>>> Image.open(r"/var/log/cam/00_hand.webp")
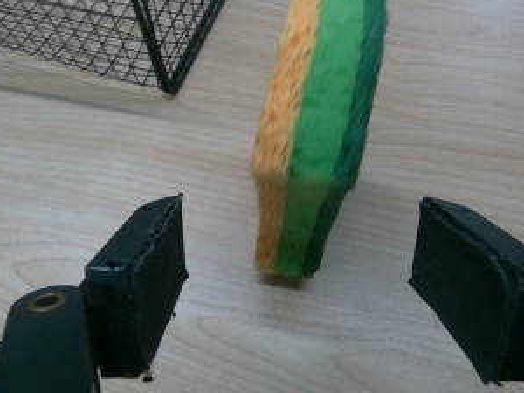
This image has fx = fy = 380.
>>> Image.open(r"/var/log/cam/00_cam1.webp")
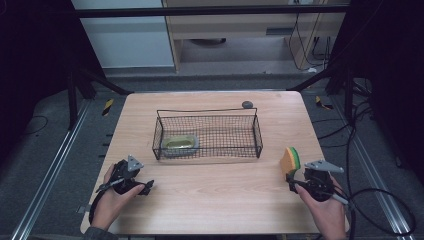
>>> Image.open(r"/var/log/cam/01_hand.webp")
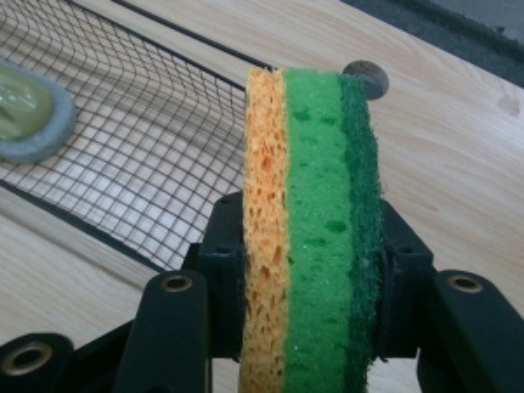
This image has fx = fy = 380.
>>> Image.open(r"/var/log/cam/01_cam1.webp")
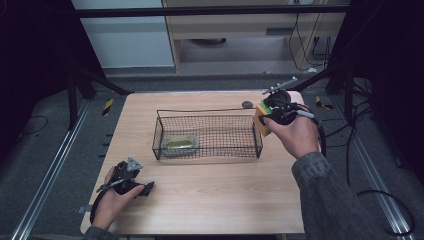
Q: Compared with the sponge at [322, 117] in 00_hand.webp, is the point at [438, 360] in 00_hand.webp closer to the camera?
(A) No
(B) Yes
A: A
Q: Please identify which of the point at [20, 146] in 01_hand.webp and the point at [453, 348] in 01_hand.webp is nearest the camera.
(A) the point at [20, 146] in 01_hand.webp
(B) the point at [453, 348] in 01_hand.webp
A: B
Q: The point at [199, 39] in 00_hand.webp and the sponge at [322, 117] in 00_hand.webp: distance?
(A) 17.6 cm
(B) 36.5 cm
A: A
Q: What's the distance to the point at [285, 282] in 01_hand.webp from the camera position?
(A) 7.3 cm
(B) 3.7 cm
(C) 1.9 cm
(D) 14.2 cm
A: A
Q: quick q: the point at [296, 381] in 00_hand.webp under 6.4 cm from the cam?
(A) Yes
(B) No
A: B
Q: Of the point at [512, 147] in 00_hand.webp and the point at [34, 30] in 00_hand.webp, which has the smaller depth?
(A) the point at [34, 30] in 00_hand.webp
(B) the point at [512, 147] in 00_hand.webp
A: B
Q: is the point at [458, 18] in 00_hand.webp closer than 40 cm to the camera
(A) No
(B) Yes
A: B
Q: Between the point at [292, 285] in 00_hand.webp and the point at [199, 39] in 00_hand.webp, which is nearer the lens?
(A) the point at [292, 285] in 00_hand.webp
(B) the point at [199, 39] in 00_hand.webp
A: A
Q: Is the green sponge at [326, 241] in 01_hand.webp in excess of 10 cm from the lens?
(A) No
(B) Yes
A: A
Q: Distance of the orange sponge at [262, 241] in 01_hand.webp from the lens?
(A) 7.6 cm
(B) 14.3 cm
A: A
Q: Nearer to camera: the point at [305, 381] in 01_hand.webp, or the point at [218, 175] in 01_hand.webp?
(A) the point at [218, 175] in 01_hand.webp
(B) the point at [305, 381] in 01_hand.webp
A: B
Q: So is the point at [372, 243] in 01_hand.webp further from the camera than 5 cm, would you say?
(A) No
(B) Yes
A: B
